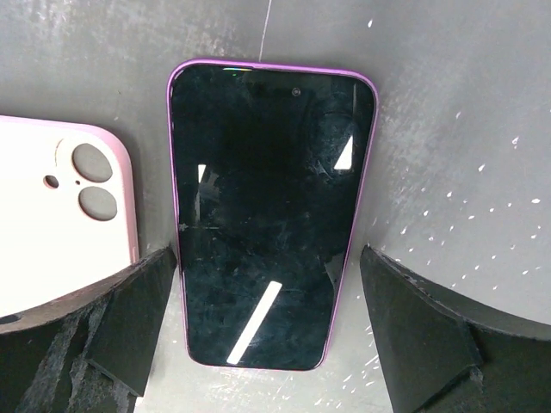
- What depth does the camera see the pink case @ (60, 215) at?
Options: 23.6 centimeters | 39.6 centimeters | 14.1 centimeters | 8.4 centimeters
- 14.1 centimeters
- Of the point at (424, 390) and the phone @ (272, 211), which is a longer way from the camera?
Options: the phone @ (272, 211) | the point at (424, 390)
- the phone @ (272, 211)
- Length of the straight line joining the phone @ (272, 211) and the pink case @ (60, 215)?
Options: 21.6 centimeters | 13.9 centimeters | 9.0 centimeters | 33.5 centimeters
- 9.0 centimeters
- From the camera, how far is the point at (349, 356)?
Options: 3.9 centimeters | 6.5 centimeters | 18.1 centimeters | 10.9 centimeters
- 18.1 centimeters
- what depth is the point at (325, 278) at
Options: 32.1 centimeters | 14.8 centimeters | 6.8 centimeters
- 14.8 centimeters
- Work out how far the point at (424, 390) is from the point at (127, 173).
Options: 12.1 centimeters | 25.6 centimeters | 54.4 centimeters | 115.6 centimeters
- 12.1 centimeters
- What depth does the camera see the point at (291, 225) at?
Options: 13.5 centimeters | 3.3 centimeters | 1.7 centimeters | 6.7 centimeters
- 13.5 centimeters
